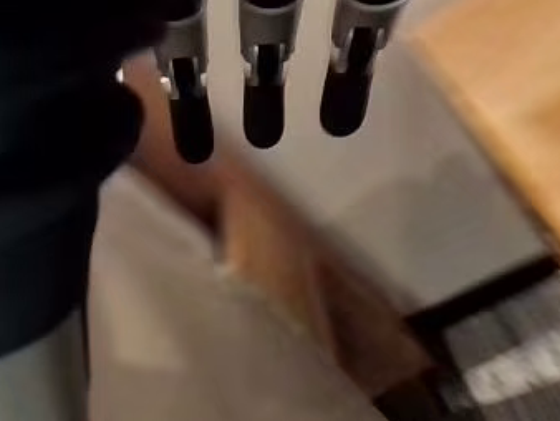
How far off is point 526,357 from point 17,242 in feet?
2.566

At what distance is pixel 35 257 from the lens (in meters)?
0.092

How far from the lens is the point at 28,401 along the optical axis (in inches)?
4.51

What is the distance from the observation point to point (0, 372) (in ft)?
0.344

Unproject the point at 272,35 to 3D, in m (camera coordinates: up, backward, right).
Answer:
(0.054, -0.162, -0.003)

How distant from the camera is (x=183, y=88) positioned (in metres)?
0.162

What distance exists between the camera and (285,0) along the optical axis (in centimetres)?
14.7

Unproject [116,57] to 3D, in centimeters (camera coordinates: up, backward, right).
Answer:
(2.4, -7.8, -2.5)

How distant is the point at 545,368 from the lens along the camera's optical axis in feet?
2.400

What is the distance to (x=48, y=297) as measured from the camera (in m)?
0.101

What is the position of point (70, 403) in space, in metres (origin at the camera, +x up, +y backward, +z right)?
(-0.050, -0.128, -0.054)

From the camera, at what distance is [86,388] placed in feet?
0.442

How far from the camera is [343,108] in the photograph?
18.0 cm

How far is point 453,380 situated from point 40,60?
81.7cm

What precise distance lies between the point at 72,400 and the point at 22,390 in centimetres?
1.9
